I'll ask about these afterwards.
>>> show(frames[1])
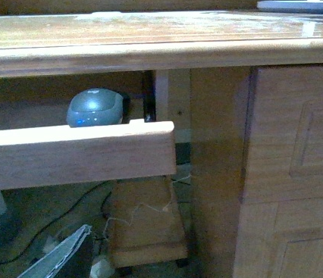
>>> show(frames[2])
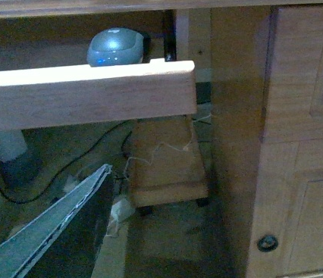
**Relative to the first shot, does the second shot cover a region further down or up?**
down

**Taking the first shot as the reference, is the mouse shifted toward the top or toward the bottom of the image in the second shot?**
toward the top

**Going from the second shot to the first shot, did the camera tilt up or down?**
up

